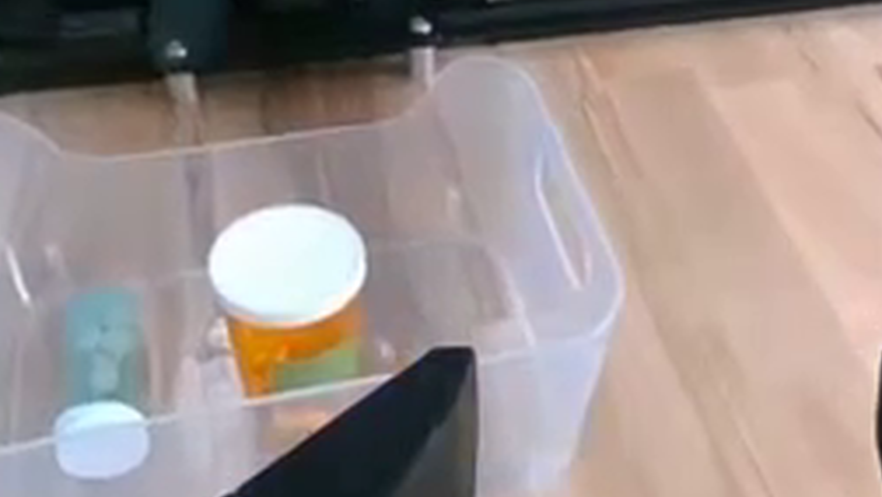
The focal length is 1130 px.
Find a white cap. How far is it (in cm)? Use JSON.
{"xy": [288, 264], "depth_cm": 33.1}
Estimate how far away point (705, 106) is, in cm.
51.6
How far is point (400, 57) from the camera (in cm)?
51.3
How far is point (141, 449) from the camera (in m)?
0.287
